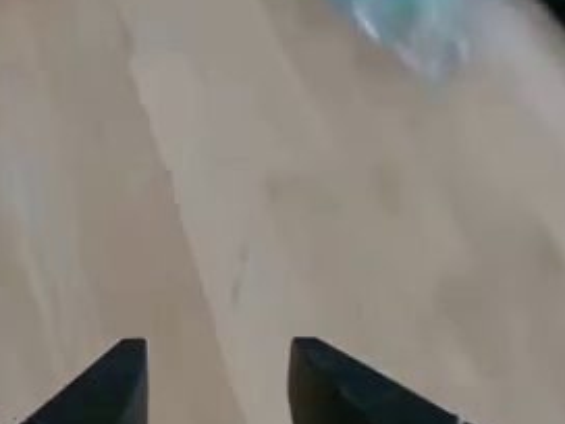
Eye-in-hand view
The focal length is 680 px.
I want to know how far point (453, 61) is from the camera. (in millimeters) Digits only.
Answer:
441
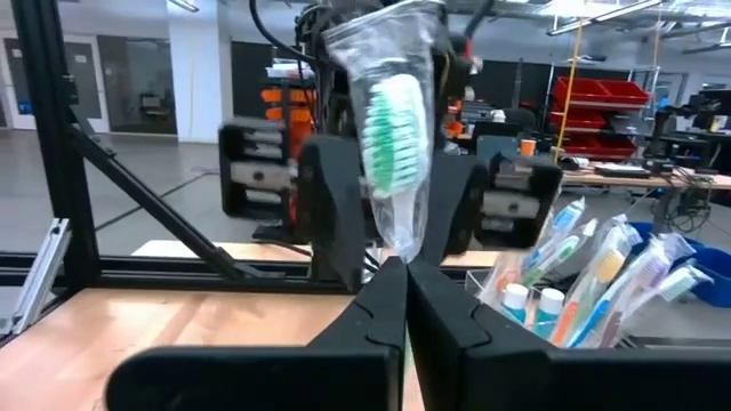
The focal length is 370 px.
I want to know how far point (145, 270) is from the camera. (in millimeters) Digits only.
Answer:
572
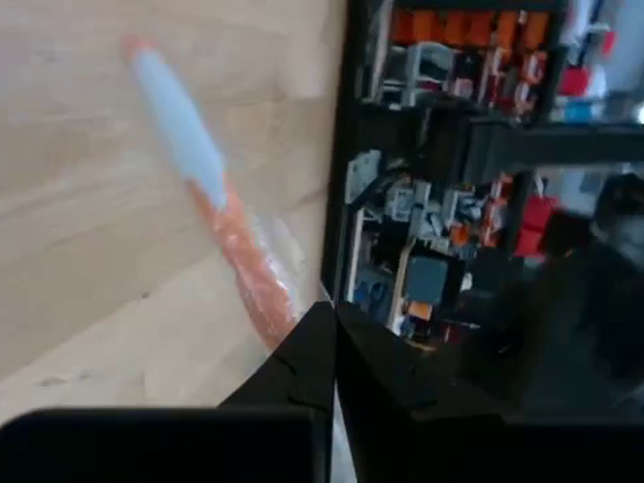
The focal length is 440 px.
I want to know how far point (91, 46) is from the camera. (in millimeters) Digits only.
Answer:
167
